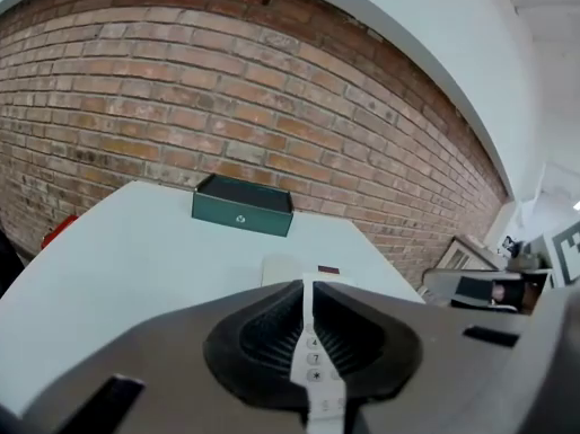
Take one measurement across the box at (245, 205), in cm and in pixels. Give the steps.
Actual size ≈ 23.8 cm
Edges: (194, 194), (292, 216)
Apparent size = √((292 - 194)² + (216 - 194)²) = 100 px
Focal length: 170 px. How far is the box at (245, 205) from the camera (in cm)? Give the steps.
Distance from the camera = focal length × actual size / apparent size = 170 × 23.8 / 100 = 40.5 cm
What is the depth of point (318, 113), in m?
0.506
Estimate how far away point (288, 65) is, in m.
0.424
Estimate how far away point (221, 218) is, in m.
0.376
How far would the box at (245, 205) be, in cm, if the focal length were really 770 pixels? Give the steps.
Distance from the camera = focal length × actual size / apparent size = 770 × 23.8 / 100 = 183.3 cm
